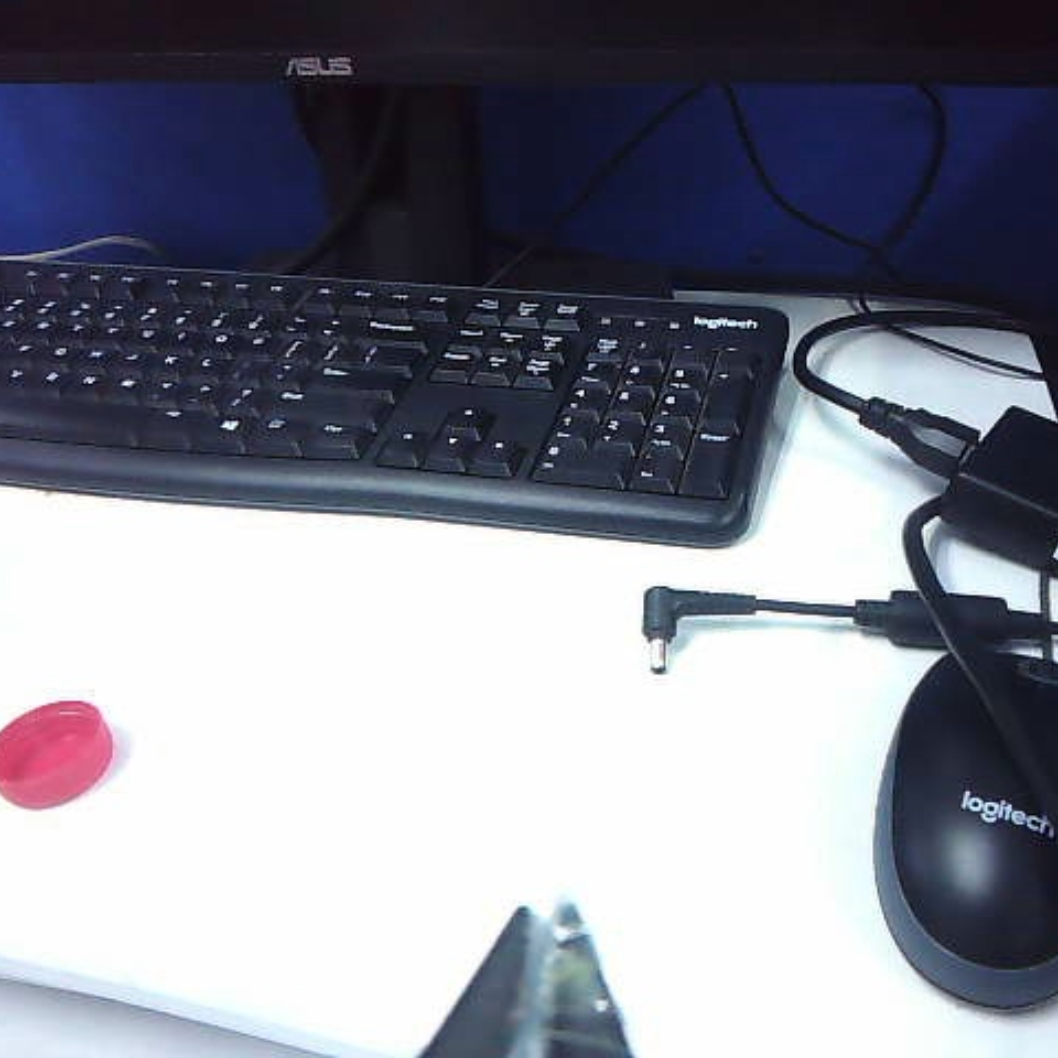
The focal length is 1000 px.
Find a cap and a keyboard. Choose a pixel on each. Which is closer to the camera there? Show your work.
Cap: pixel (47, 752), depth ~ 29.2 cm
Keyboard: pixel (338, 386), depth ~ 43.6 cm
Compare the depths: 29.2 < 43.6
Answer: cap
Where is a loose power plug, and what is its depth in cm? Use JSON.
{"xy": [691, 609], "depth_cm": 33.4}
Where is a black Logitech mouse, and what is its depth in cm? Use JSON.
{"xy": [1015, 823], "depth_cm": 22.7}
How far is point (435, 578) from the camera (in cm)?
36.9
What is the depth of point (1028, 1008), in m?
0.23
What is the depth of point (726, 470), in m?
0.39
